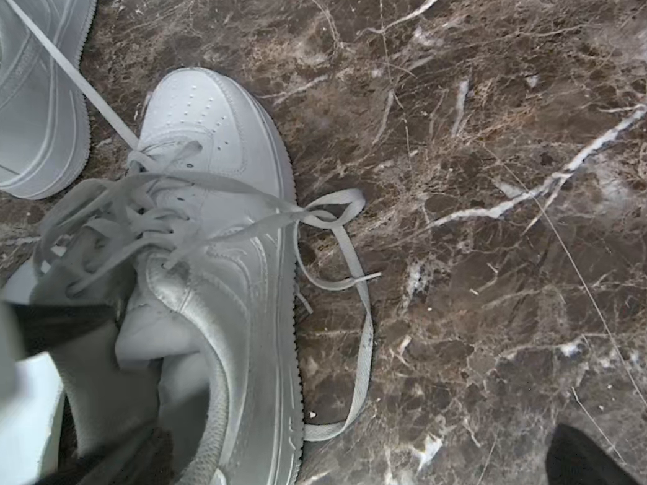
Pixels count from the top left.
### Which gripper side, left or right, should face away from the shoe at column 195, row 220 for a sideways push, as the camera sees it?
right

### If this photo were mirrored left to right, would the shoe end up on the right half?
yes

